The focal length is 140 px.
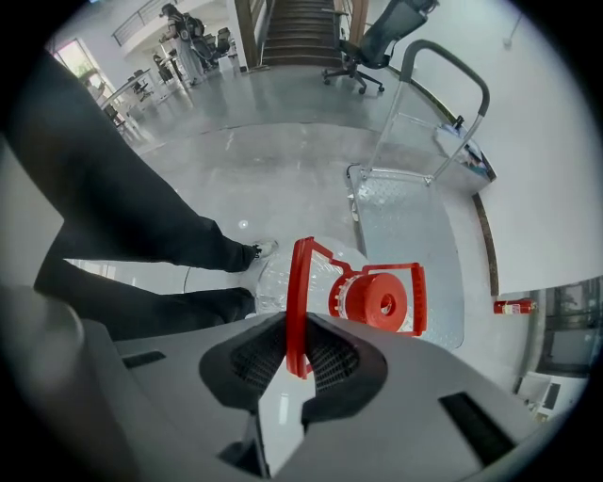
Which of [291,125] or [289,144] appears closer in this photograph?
[291,125]

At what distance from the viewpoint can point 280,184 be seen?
898mm

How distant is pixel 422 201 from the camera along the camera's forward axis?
25.50 inches

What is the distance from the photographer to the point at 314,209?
844mm

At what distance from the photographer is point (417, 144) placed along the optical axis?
620 millimetres

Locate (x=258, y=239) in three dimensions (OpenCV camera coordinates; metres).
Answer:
(-0.235, -0.018, 0.801)

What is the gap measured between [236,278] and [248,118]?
936 millimetres

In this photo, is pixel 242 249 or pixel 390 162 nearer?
pixel 242 249

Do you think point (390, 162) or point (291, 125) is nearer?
point (291, 125)

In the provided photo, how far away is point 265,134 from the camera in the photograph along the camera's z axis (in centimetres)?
75.9

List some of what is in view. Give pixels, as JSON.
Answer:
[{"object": "red carry handle", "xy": [298, 302]}, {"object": "red cap", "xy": [382, 302]}]

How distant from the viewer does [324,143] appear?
0.813m

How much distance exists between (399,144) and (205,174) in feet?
4.667

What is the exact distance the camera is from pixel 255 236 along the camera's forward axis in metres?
0.808

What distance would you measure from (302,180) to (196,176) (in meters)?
0.872

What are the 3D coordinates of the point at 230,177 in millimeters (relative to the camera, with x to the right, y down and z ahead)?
(-507, -481, 932)

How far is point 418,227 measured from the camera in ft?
1.983

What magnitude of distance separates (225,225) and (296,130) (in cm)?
73.4
